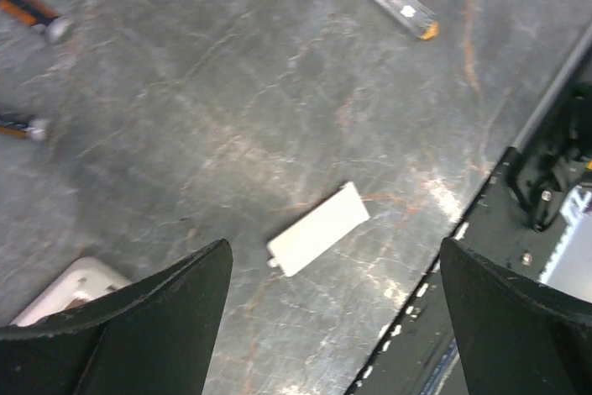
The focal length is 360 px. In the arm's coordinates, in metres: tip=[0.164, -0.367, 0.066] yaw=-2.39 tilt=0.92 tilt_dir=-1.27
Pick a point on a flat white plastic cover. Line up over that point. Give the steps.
Flat white plastic cover: pixel (318, 229)
Spot straight below the gripper: (285, 230)
Offset right in the image ~ 0.020 m
Offset up in the image ~ -0.001 m
Image right, in the arm's axes = (cos(yaw), sin(yaw)) = (cos(-2.39), sin(-2.39)) = (-0.731, -0.683)
Image up, in the arm's axes = (-sin(yaw), cos(yaw)) = (0.683, -0.731)
Move = offset right * image right + offset up * image up = 0.020 * (-0.731, -0.683) + (-0.001) * (0.683, -0.731) = (-0.015, -0.013) m
New position = tip + move = (0.164, -0.367) + (-0.015, -0.013) = (0.149, -0.380) m
Length of the move = sqrt((-0.015)**2 + (-0.013)**2) = 0.01985 m
Lined up to begin with (within 0.02 m)? 0.01985 < 0.02, so yes
